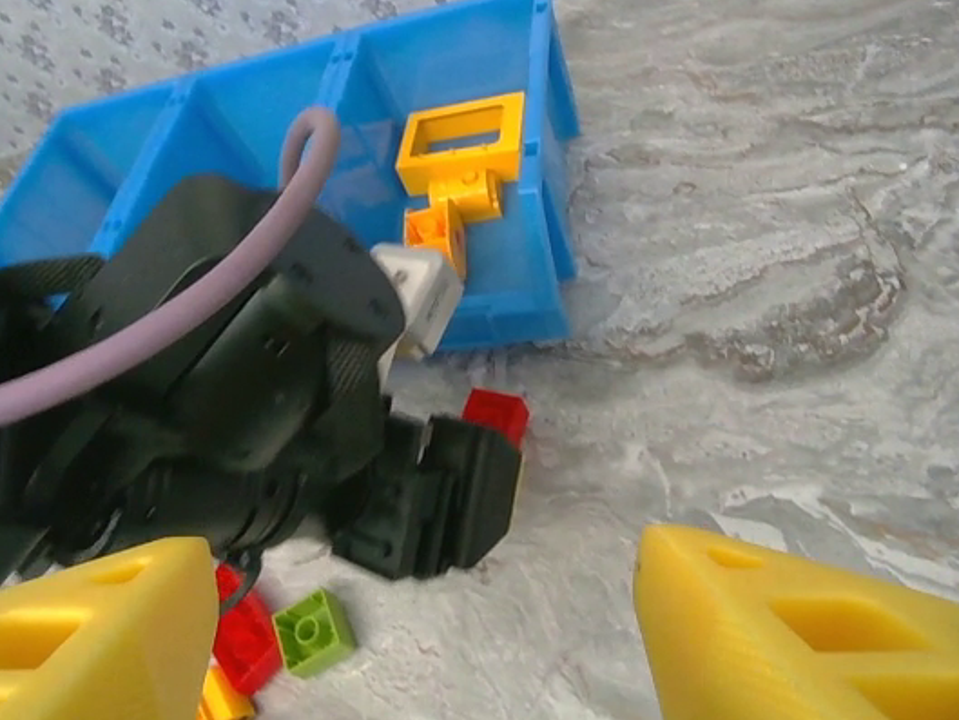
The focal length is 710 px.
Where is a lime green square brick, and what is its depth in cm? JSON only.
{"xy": [314, 632], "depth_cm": 37.4}
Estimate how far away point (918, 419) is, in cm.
33.7
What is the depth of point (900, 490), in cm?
32.2
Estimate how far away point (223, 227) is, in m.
0.168
